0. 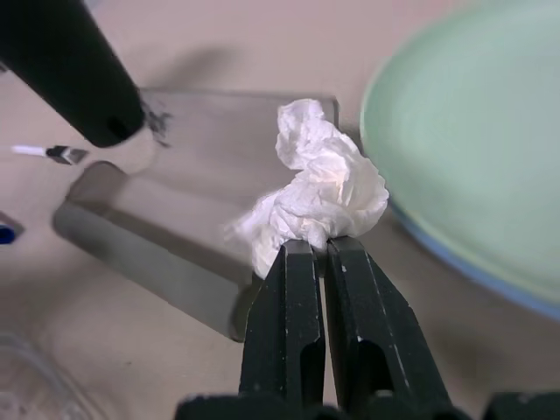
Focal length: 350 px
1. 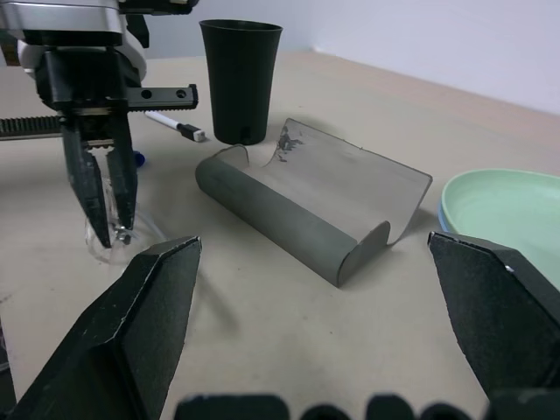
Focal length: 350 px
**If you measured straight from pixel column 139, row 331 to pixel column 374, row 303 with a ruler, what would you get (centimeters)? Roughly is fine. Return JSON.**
{"value_cm": 16}

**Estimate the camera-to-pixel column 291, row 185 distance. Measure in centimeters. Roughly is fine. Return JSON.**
{"value_cm": 31}

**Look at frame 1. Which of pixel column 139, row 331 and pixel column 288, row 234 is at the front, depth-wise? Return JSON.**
{"value": "pixel column 139, row 331"}

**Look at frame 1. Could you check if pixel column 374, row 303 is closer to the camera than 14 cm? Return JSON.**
{"value": false}

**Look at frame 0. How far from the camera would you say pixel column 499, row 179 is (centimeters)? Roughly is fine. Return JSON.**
{"value_cm": 15}

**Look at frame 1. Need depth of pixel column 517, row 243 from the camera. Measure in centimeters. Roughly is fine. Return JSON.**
{"value_cm": 25}

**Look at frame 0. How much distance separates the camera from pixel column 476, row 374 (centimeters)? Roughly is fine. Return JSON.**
{"value_cm": 11}

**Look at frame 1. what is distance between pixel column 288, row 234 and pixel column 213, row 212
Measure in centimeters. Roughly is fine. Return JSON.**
{"value_cm": 7}

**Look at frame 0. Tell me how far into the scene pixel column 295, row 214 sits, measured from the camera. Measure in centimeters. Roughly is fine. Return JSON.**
{"value_cm": 10}

